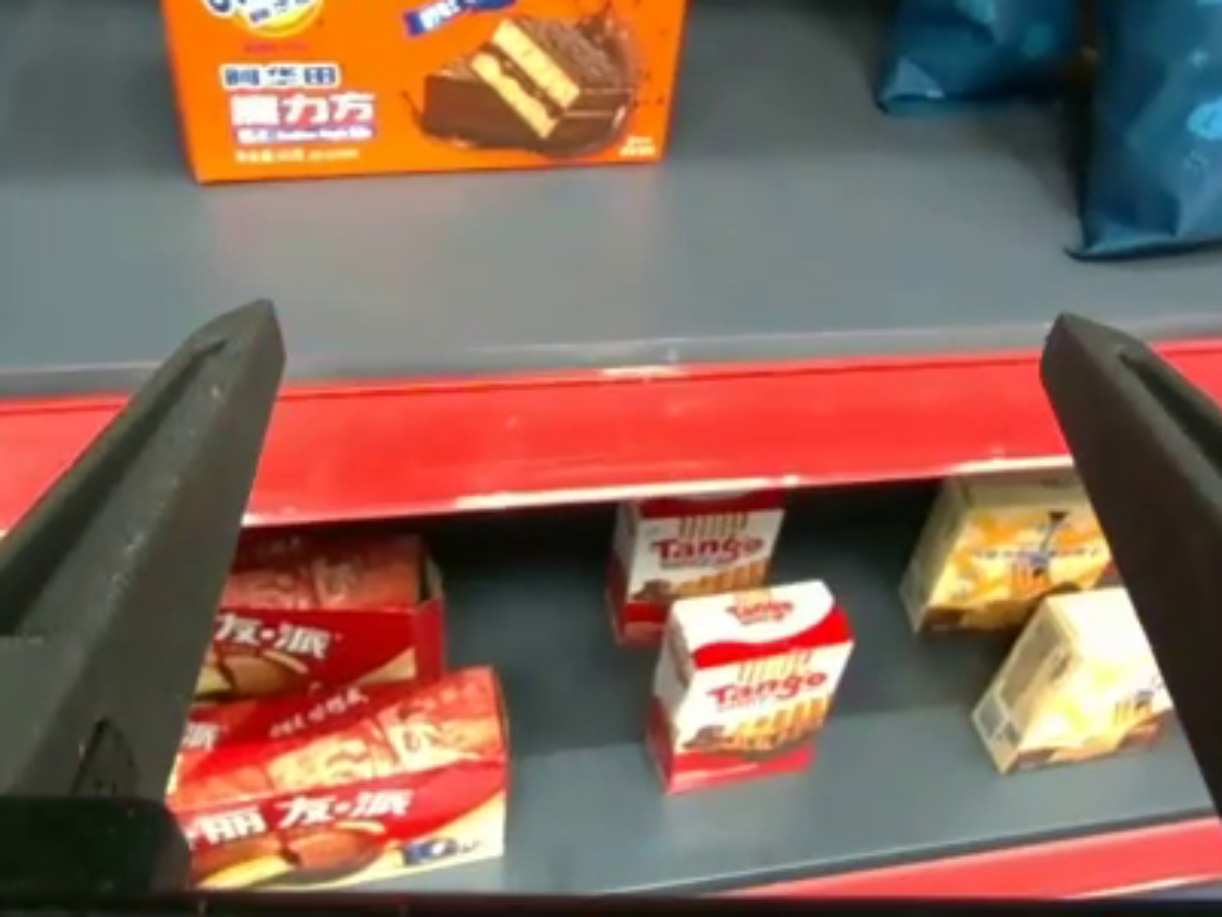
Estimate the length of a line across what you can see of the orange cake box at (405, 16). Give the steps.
Real span ≈ 17.2 cm
Edges: (166, 16), (684, 16)
Span in pixels = 684 - 166 = 518 px
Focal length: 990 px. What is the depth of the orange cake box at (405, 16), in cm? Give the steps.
Depth = focal length · real span / span in pixels = 990 · 17.2 / 518 = 32.9 cm
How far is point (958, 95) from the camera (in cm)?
45.4
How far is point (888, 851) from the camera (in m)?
0.585
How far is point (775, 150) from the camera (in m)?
0.409
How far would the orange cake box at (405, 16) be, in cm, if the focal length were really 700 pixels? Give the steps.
Depth = focal length · real span / span in pixels = 700 · 17.2 / 518 = 23.2 cm
